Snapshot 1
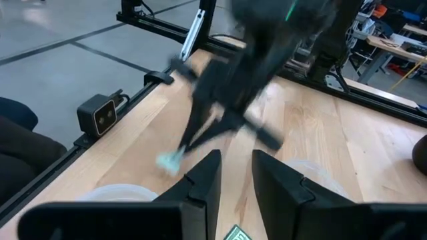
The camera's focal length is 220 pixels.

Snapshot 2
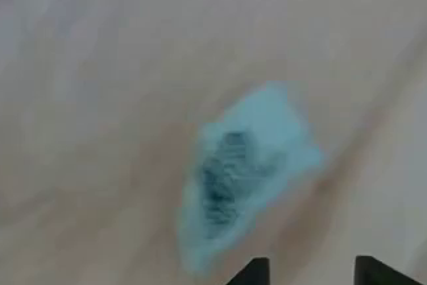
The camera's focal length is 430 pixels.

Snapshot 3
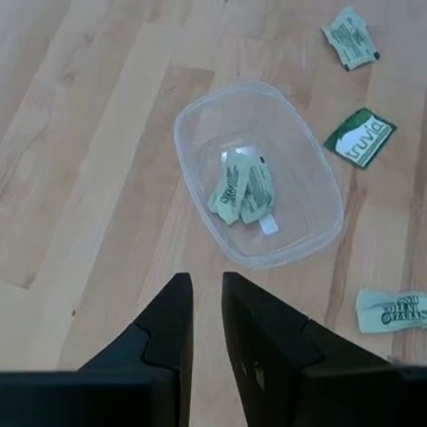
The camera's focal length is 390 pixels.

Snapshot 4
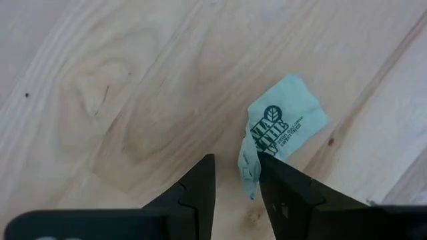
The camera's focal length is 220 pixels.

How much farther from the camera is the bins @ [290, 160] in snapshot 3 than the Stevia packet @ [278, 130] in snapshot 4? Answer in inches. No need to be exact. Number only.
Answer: 9
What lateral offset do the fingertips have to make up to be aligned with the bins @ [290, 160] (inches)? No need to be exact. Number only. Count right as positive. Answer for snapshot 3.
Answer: +4
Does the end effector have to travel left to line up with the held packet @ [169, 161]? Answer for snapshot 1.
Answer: yes
